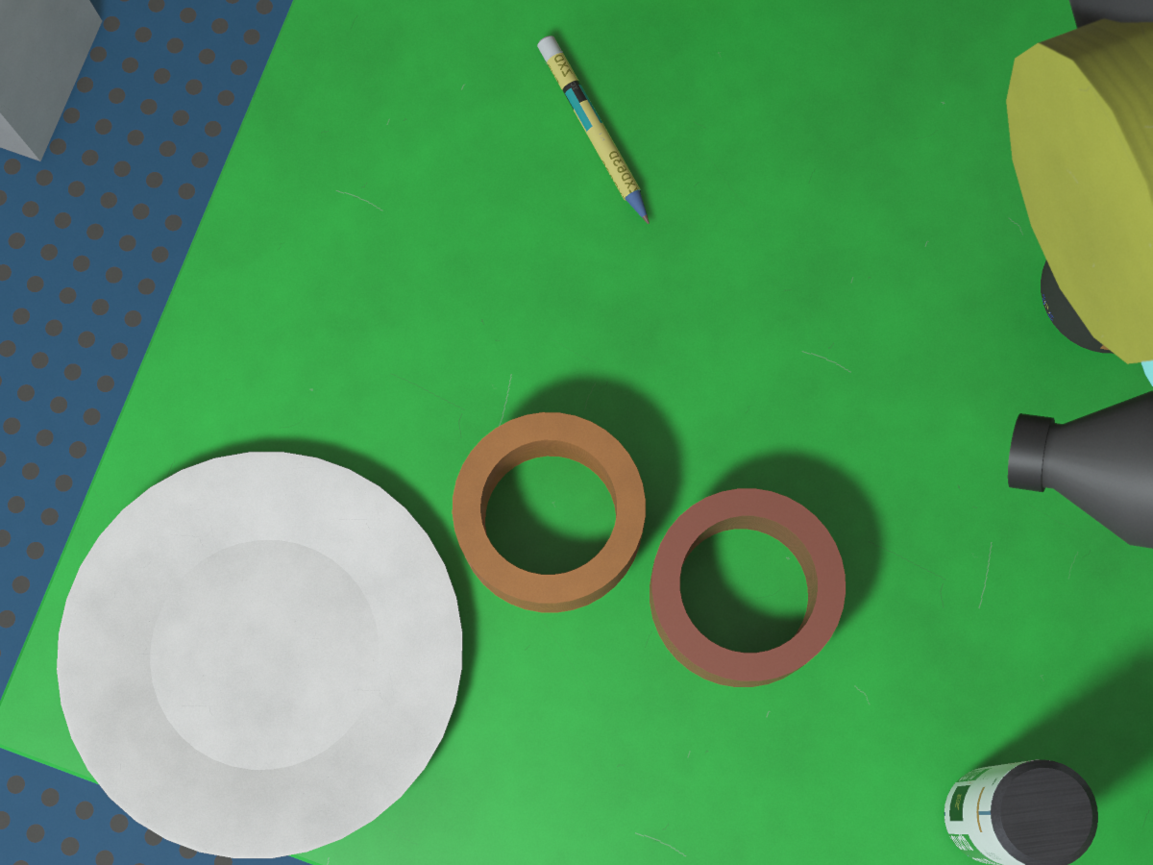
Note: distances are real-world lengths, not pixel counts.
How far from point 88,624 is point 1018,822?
520 millimetres

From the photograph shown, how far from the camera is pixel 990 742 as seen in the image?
106.8 cm

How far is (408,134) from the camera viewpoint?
3.754 ft

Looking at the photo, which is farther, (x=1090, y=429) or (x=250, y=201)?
(x=250, y=201)

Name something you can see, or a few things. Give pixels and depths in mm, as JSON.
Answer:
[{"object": "can", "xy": [1022, 814], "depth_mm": 928}]

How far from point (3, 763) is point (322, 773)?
0.999m

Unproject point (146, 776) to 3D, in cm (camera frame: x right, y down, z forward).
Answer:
(-24.0, 19.2, 105.4)

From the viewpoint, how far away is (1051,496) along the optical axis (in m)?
1.096

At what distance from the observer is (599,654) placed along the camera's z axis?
1.080 metres

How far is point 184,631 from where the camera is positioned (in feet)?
3.544

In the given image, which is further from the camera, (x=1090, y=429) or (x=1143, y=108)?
(x=1090, y=429)

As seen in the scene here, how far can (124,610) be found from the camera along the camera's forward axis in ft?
3.532

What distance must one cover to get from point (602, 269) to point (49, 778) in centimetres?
108.3

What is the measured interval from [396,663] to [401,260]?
24.0 cm

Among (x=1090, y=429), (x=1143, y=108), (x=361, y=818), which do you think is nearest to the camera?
(x=1143, y=108)

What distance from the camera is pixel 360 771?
3.463 ft

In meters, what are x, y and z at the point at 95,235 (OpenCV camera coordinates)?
(-0.523, -0.214, 2.055)

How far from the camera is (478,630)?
3.553ft
